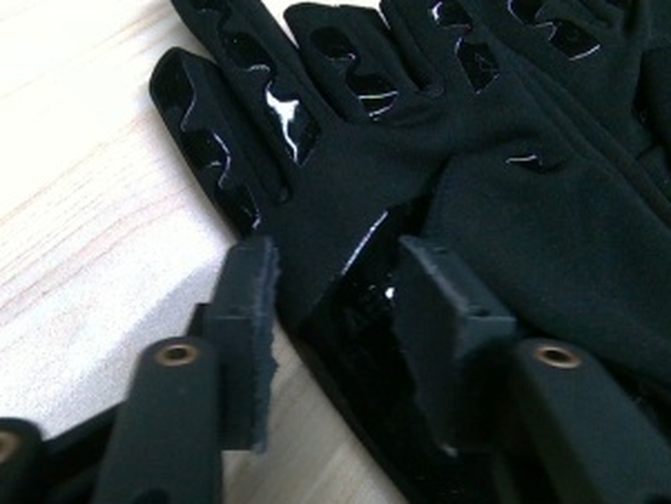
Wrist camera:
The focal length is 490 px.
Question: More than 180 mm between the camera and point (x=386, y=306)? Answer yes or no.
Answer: No

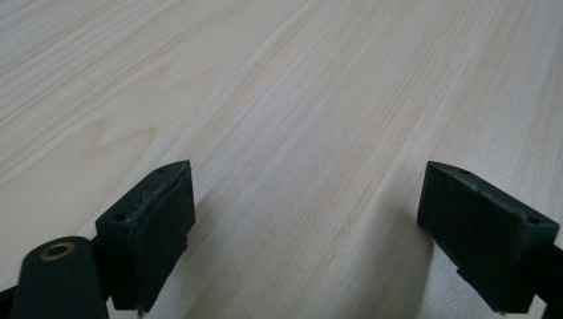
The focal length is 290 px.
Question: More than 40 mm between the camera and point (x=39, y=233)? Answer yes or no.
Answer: Yes

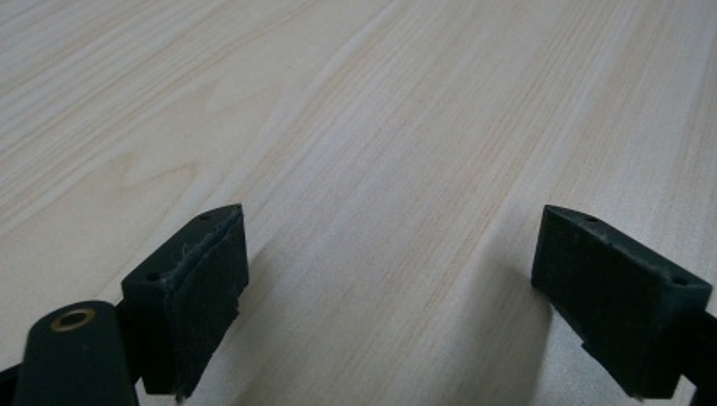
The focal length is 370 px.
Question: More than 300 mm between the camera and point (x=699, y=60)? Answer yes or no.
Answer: No

